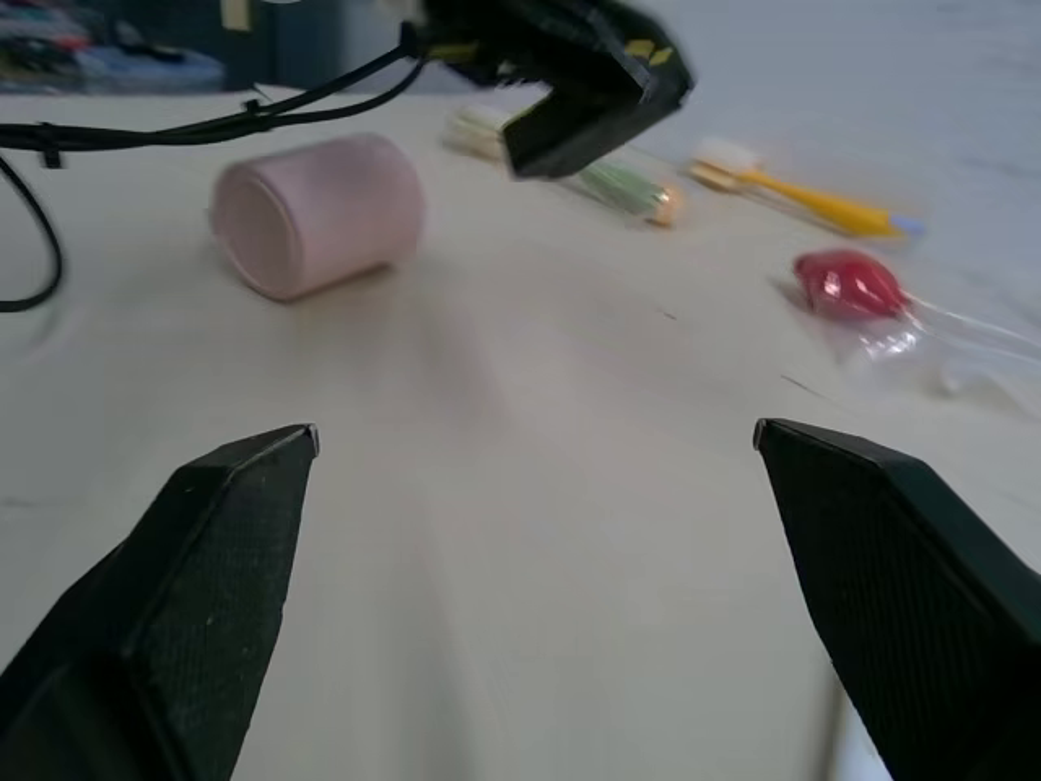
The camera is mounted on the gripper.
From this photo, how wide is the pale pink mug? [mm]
About 73 mm, judging by the image.
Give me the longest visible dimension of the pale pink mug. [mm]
About 121 mm, I think.
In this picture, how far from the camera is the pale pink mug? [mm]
Somewhere near 338 mm.
